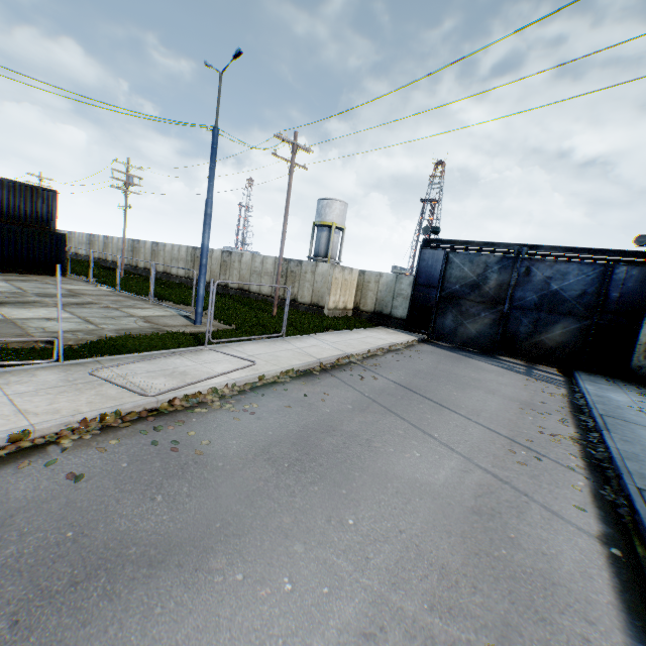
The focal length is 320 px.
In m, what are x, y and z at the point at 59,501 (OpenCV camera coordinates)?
(-3.08, 2.08, 3.77)

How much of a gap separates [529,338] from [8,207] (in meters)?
33.7

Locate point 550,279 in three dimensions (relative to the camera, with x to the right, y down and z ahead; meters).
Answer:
(12.00, -2.32, 17.03)

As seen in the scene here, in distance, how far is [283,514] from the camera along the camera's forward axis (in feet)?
13.4

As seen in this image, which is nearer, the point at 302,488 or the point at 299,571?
the point at 299,571

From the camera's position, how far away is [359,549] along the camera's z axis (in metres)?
3.73

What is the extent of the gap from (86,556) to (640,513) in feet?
24.3

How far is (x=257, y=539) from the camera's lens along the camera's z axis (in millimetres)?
3660

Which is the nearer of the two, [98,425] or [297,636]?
[297,636]

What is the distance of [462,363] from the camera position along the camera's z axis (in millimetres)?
14789

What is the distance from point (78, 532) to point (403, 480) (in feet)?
14.0

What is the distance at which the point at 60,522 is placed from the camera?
3498 millimetres

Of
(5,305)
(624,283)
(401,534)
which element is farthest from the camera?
(624,283)

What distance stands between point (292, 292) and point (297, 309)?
129 cm

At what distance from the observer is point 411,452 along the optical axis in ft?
20.0

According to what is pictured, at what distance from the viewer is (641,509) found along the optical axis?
504 centimetres

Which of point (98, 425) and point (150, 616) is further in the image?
point (98, 425)

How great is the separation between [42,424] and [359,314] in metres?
19.9

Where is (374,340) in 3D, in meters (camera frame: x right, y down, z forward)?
(2.61, 0.89, 16.19)

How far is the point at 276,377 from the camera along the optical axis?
29.7 feet

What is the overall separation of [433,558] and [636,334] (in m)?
17.8

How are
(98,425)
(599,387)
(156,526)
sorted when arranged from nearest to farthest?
1. (156,526)
2. (98,425)
3. (599,387)

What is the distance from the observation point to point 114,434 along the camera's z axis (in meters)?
5.25
